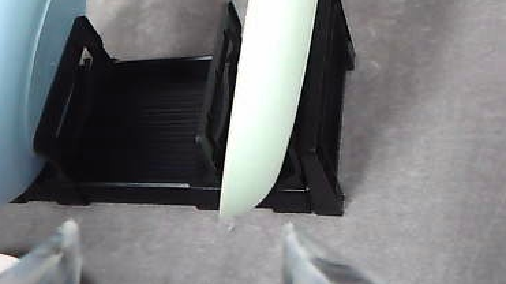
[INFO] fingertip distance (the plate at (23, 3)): 21cm.
